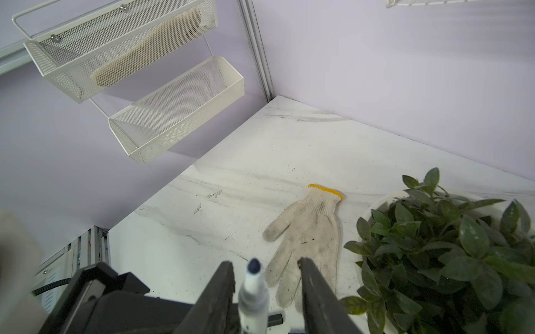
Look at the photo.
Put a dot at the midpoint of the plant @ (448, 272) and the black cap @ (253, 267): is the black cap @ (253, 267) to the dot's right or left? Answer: left
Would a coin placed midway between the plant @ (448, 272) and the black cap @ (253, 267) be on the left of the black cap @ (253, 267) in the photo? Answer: no
